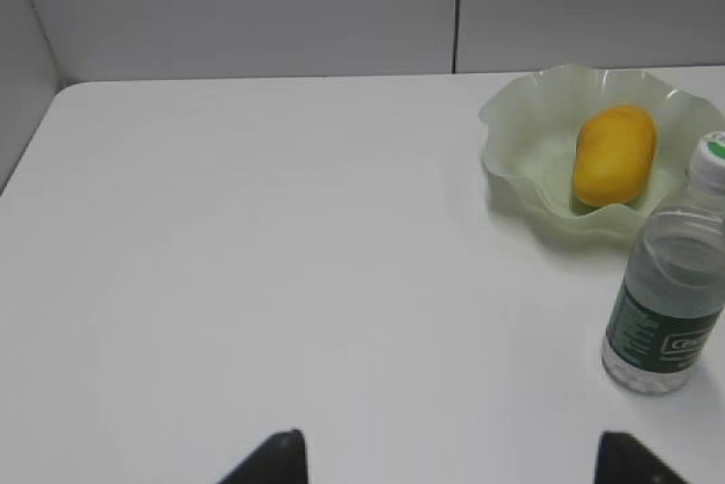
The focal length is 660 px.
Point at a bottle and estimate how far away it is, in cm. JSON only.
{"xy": [687, 258], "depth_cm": 34.9}
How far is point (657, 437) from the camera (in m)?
0.41
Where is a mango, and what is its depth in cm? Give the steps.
Position in the image: (615, 148)
Edges: (577, 152), (652, 160)
Apparent span = sqrt((652 - 577)^2 + (160 - 152)^2) = 75 px
Physical span ≈ 6.0 cm
Depth = focal length * physical span / apparent span = 660 * 6.0 / 75 = 52.8 cm
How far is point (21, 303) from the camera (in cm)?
46.8
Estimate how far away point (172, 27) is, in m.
0.64
